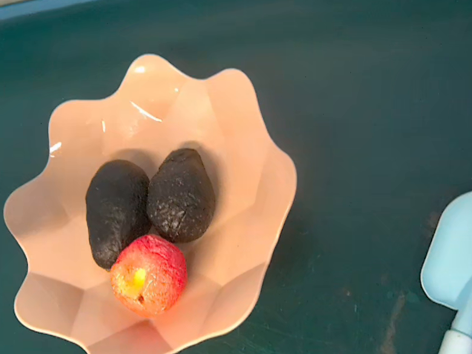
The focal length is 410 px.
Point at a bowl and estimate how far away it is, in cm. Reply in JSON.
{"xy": [167, 110], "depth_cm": 37.5}
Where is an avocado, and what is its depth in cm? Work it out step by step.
Pixel: (183, 201)
Edges: (181, 149), (181, 242)
Apparent size = 242 - 149 = 93 px
Actual size ≈ 8.0 cm
Depth = focal length * actual size / apparent size = 410 * 8.0 / 93 = 35.3 cm
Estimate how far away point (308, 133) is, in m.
0.374
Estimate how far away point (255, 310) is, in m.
0.336
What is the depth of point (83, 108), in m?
0.382
